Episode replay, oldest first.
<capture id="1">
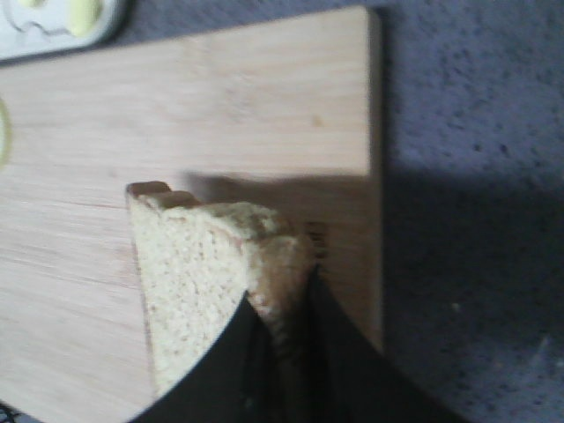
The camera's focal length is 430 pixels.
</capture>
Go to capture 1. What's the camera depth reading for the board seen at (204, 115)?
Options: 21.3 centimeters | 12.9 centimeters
21.3 centimeters
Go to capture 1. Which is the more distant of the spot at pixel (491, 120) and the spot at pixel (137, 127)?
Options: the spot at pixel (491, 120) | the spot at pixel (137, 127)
the spot at pixel (137, 127)
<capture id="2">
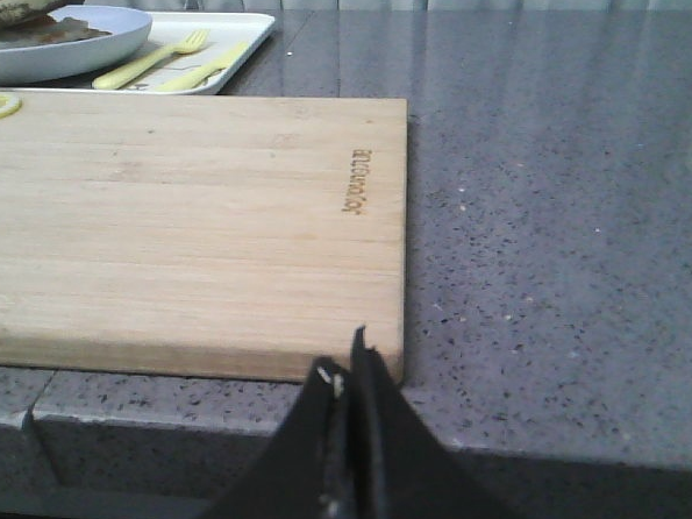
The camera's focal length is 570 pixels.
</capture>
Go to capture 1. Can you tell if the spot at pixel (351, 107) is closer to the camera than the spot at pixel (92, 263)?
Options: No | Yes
Yes
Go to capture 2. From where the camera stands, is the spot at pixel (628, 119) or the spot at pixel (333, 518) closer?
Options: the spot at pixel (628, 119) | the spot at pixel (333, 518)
the spot at pixel (333, 518)
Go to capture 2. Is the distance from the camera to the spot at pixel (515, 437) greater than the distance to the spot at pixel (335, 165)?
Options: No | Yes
No
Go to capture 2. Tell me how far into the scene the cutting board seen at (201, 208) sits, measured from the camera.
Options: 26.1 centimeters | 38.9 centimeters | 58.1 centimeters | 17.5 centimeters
26.1 centimeters
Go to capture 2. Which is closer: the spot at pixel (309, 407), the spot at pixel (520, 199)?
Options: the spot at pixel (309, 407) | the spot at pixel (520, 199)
the spot at pixel (309, 407)
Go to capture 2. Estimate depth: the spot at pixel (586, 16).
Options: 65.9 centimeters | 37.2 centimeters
65.9 centimeters
